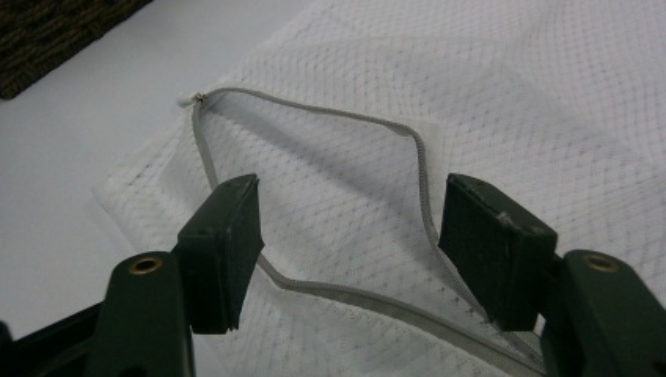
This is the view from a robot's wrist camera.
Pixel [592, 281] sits six centimetres from the camera.
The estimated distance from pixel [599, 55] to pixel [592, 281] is twenty centimetres.
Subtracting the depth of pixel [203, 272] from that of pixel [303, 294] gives eight centimetres.
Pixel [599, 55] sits twenty centimetres from the camera.
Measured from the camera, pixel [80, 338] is six centimetres away.
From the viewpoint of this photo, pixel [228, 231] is seven centimetres away.
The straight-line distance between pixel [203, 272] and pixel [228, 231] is one centimetre.
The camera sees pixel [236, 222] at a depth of eight centimetres.
